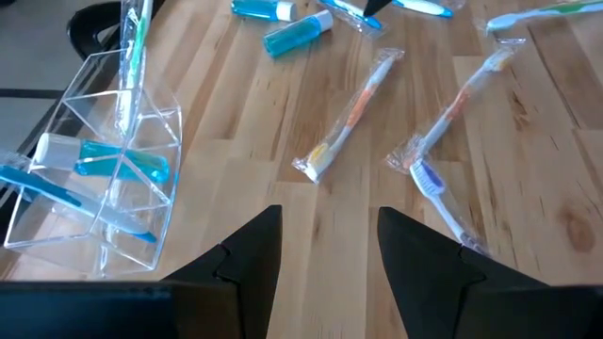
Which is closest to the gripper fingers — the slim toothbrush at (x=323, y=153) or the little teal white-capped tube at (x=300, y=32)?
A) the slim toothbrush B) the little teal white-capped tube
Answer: A) the slim toothbrush
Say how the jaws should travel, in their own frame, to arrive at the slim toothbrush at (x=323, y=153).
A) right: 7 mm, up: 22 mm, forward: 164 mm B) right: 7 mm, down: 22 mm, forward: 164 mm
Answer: B) right: 7 mm, down: 22 mm, forward: 164 mm
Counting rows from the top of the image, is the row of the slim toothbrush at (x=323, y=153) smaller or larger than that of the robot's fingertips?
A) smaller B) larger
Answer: A) smaller
